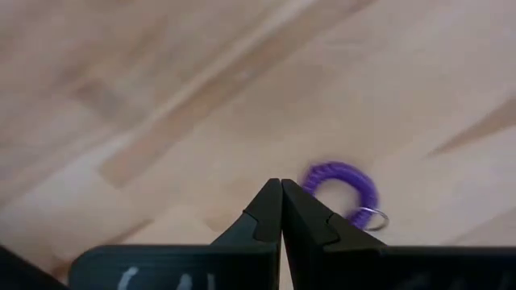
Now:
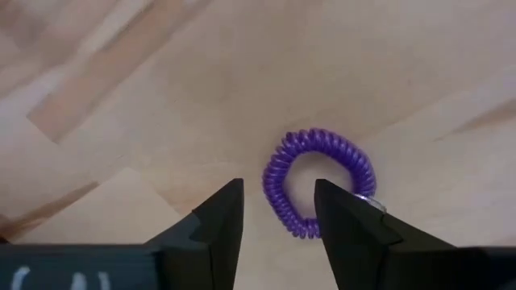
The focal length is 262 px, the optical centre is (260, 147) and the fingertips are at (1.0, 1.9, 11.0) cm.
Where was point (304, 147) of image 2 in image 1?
[327, 176]
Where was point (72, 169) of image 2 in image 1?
[130, 210]
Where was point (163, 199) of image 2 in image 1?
[208, 227]
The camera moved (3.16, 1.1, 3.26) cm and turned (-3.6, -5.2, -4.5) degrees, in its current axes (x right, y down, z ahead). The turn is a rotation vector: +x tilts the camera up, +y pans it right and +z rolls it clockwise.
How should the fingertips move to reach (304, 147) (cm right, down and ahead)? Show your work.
Same point in image 1: (327, 176)
Lens distortion: small
Without the rotation = (327, 176) rotated by (3.6, 5.2, 4.5) degrees = (351, 166)
Shift in x = 351 − 304 = 47 px
Pixels from centre = 351 − 260 = 91 px
Depth = (focal length × move right − pixels from centre × move ahead) / shift = (262 × 3.16 − 91 × 3.26) / 47 = (827.92 − 296.66) / 47 = 531.26 / 47 = 11.3 cm
Right of the camera = (x − centre x) × depth / focal length = (304 − 260) × 11.3 / 262 = 1.9 cm
Down from the camera = (y − centre y) × depth / focal length = (147 − 147) × 11.3 / 262 = 0.0 cm
Offset = (right, down, depth) − fingertips = (1.9, 0.0, 11.3) − (1.0, 1.9, 11.0) = (0.9, -1.9, 0.3) cm
Is that point where the fingertips would close? maybe
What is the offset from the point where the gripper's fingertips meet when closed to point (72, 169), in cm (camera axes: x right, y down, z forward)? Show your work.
Same point in image 1: (130, 210)
Lens distortion: small
Without the rotation = (130, 210) rotated by (3.6, 5.2, 4.5) degrees = (156, 182)
Shift in x = 156 − 72 = 84 px
Pixels from centre = 156 − 260 = -104 px
Depth = (focal length × move right − pixels from centre × move ahead) / shift = (262 × 3.16 − (-104) × 3.26) / 84 = (827.92 − (-339.04)) / 84 = 1166.96 / 84 = 13.9 cm
Right of the camera = (x − centre x) × depth / focal length = (72 − 260) × 13.9 / 262 = -10.0 cm
Down from the camera = (y − centre y) × depth / focal length = (169 − 147) × 13.9 / 262 = 1.2 cm
Offset = (right, down, depth) − fingertips = (-10.0, 1.2, 13.9) − (1.0, 1.9, 11.0) = (-11.0, -0.7, 2.9) cm
Is that point where the fingertips would close? no
